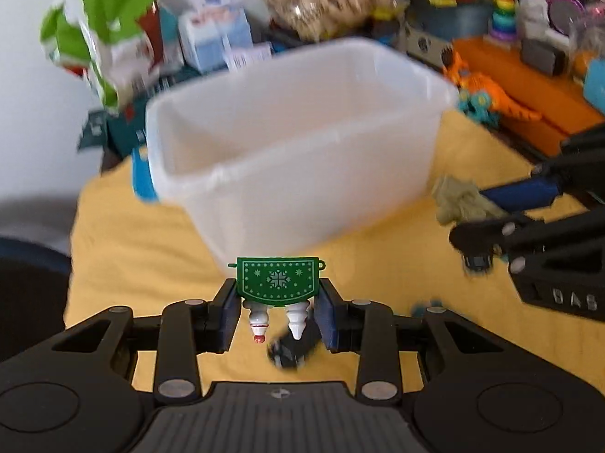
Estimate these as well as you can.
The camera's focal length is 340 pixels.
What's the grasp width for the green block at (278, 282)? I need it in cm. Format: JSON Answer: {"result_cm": 1.9}
